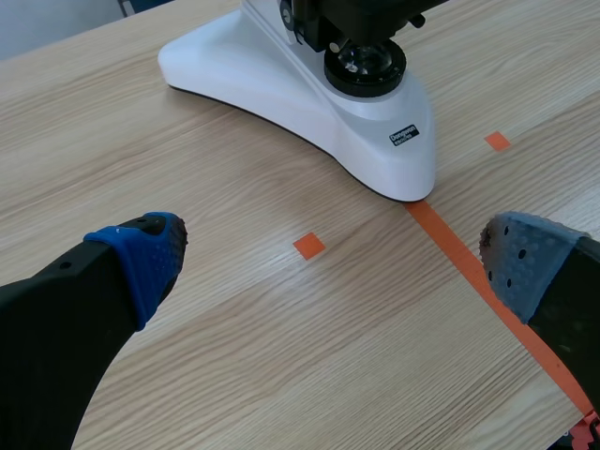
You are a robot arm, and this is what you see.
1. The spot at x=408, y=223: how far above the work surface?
0 cm
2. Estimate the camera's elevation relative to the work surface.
28 cm
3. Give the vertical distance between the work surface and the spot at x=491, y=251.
19 cm
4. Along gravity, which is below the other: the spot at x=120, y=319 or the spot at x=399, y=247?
The spot at x=399, y=247
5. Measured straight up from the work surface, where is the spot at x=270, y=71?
6 cm
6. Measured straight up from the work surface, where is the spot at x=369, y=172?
3 cm
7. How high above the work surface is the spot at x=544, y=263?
20 cm
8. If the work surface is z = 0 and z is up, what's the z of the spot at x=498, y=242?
19 cm
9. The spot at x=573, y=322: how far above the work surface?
20 cm
